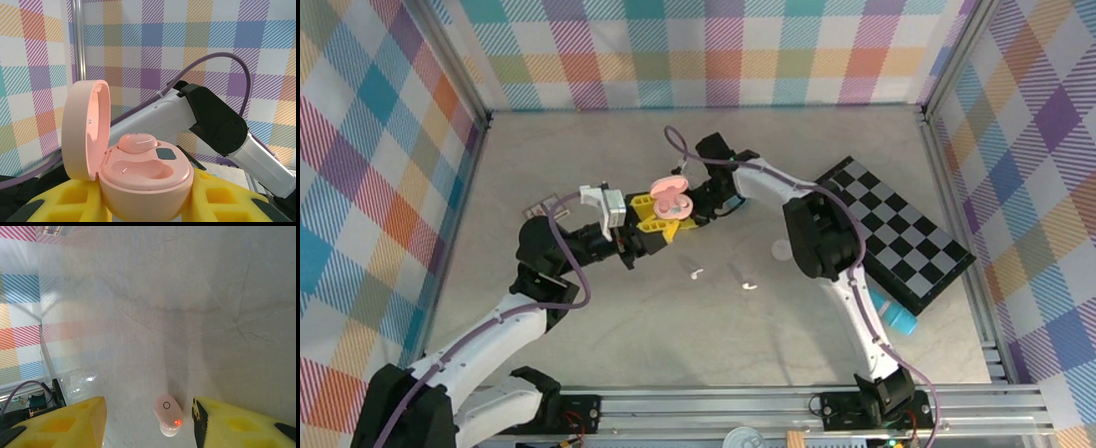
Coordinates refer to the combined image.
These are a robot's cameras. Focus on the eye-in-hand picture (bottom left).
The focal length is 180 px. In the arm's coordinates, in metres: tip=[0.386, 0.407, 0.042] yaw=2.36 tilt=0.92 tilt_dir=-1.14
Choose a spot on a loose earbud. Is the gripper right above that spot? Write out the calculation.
Loose earbud: pixel (167, 411)
Spot straight below the gripper: (182, 390)
Offset right in the image: about -0.003 m
Offset up in the image: about -0.010 m
Image right, in the arm's axes = (cos(yaw), sin(yaw)) = (cos(2.36), sin(2.36)) = (-0.710, 0.704)
Image up, in the arm's axes = (-sin(yaw), cos(yaw)) = (-0.704, -0.710)
Move = offset right * image right + offset up * image up = -0.003 * (-0.710, 0.704) + (-0.010) * (-0.704, -0.710) = (0.009, 0.005) m
Target = tip + move = (0.386, 0.407) + (0.009, 0.005) = (0.395, 0.412) m
Distance to move = sqrt(0.009^2 + 0.005^2) = 0.010 m
Lined up (within 0.02 m)? 0.010 < 0.02, so yes
